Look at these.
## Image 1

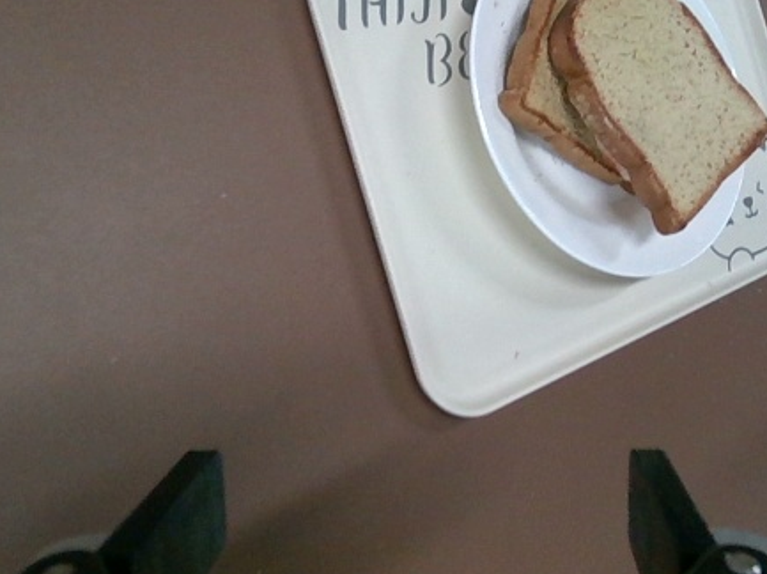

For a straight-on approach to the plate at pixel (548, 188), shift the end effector 56 millimeters right and 49 millimeters up.
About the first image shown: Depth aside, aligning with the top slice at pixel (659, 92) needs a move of 120 millimeters right and 106 millimeters up.
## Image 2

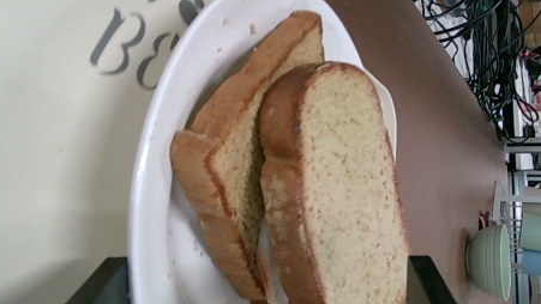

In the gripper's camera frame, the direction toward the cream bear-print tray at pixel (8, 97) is up.
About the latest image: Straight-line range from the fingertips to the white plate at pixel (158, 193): 47 millimeters.
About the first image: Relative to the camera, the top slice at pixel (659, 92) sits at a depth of 400 millimeters.
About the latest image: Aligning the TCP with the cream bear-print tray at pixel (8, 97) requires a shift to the left.
